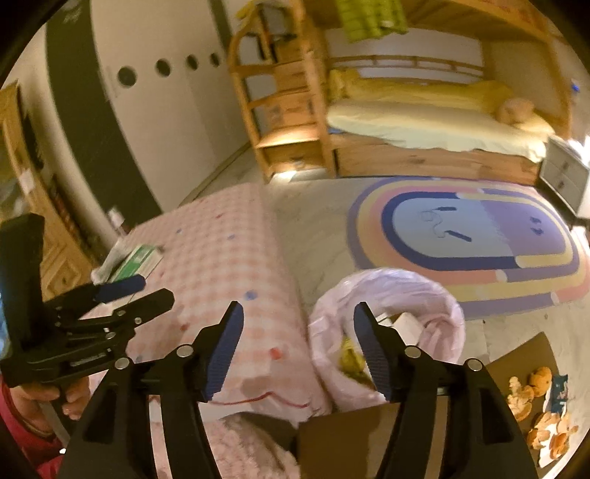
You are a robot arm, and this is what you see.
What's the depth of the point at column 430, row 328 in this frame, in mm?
About 394 mm.

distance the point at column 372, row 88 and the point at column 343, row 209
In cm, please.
About 147.4 cm.

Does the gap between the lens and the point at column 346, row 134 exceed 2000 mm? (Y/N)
N

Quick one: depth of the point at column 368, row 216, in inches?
Roughly 39.8 in.

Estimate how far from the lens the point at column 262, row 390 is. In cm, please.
The camera is 19.3 cm from the point at column 262, row 390.

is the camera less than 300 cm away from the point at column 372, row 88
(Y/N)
Y

